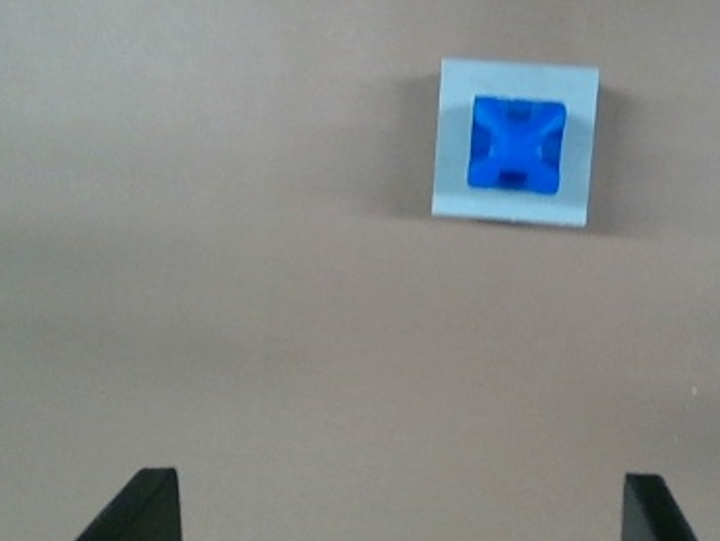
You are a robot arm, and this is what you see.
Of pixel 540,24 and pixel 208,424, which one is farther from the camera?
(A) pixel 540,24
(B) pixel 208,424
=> B
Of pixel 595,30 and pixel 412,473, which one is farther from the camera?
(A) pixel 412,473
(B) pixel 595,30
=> A
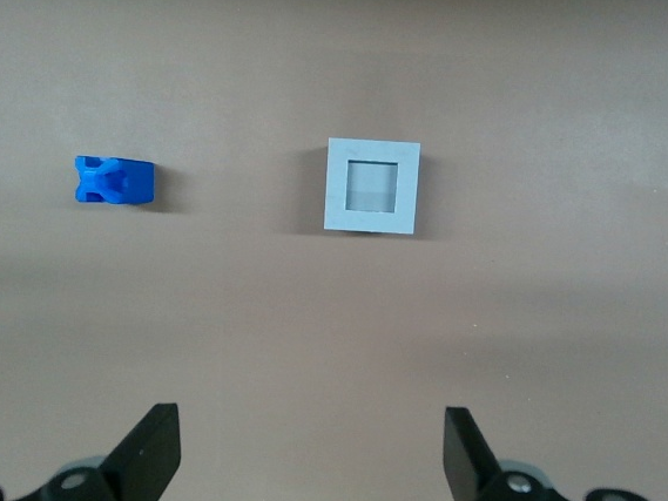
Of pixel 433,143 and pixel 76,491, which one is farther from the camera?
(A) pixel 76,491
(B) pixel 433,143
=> B
